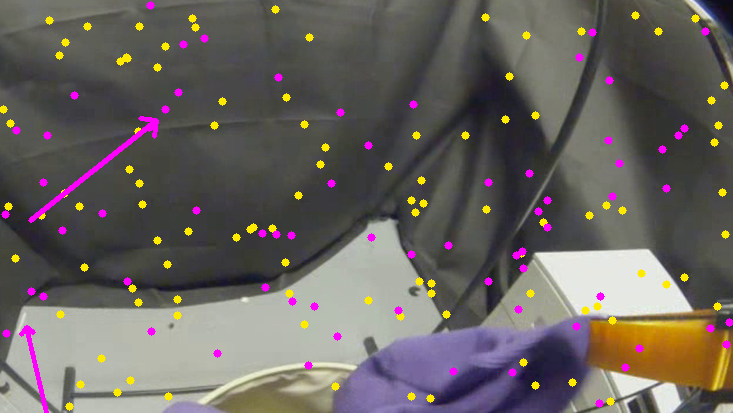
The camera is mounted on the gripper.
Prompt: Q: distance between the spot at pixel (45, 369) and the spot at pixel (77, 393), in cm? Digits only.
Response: 12.7

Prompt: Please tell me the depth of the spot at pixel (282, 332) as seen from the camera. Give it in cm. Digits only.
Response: 90.3

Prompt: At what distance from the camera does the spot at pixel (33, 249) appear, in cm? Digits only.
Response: 66.9

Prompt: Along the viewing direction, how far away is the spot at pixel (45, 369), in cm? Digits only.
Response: 55.0

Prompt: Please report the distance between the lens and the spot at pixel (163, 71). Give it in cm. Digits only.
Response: 67.9

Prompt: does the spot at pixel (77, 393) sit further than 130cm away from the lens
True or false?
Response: false

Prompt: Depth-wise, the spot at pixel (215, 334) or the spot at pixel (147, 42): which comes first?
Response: spot at pixel (147, 42)

